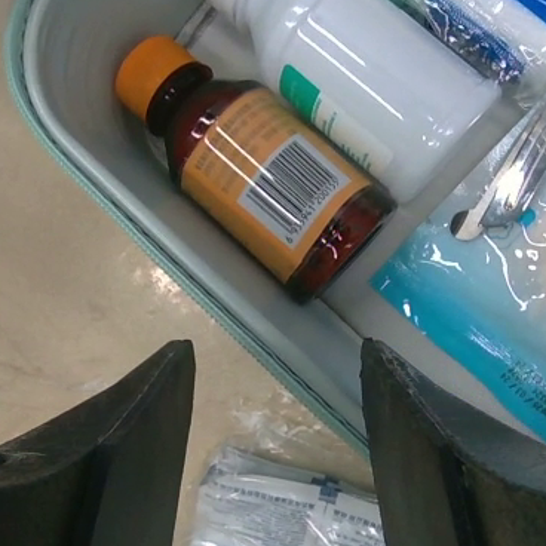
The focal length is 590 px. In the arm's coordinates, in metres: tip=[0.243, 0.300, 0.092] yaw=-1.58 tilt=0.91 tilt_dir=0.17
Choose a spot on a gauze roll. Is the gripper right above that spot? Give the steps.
Gauze roll: at (503, 3)
Spot straight below the gripper: (274, 353)
Gap right in the image: about 0.060 m
Gap up in the image: about 0.097 m
Image right, in the arm's axes = (cos(yaw), sin(yaw)) = (cos(-1.58), sin(-1.58)) = (-0.009, -1.000)
Image up, in the arm's axes = (-sin(yaw), cos(yaw)) = (1.000, -0.009)
Move = gap right * image right + gap up * image up = 0.060 * (-0.009, -1.000) + 0.097 * (1.000, -0.009) = (0.096, -0.061) m
New position = tip + move = (0.243, 0.300) + (0.096, -0.061) = (0.339, 0.239) m
Distance to move = sqrt(0.096^2 + (-0.061)^2) = 0.114 m
Lined up (within 0.02 m)? 0.114 >= 0.02, so no
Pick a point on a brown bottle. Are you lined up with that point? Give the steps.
Brown bottle: at (260, 169)
Spot straight below the gripper: (274, 353)
Gap right in the image: about -0.009 m
Gap up in the image: about 0.052 m
Image right, in the arm's axes = (cos(yaw), sin(yaw)) = (cos(-1.58), sin(-1.58)) = (-0.009, -1.000)
Image up, in the arm's axes = (-sin(yaw), cos(yaw)) = (1.000, -0.009)
Move = gap right * image right + gap up * image up = -0.009 * (-0.009, -1.000) + 0.052 * (1.000, -0.009) = (0.052, 0.009) m
New position = tip + move = (0.243, 0.300) + (0.052, 0.009) = (0.295, 0.309) m
Distance to move = sqrt(0.052^2 + 0.009^2) = 0.053 m
Lined up (within 0.02 m)? 0.053 >= 0.02, so no
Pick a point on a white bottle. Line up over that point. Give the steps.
White bottle: at (365, 74)
Spot straight below the gripper: (274, 353)
Gap right in the image: about 0.021 m
Gap up in the image: about 0.078 m
Image right, in the arm's axes = (cos(yaw), sin(yaw)) = (cos(-1.58), sin(-1.58)) = (-0.009, -1.000)
Image up, in the arm's axes = (-sin(yaw), cos(yaw)) = (1.000, -0.009)
Move = gap right * image right + gap up * image up = 0.021 * (-0.009, -1.000) + 0.078 * (1.000, -0.009) = (0.078, -0.022) m
New position = tip + move = (0.243, 0.300) + (0.078, -0.022) = (0.321, 0.278) m
Distance to move = sqrt(0.078^2 + (-0.022)^2) = 0.081 m
Lined up to begin with (within 0.02 m)? 0.081 >= 0.02, so no
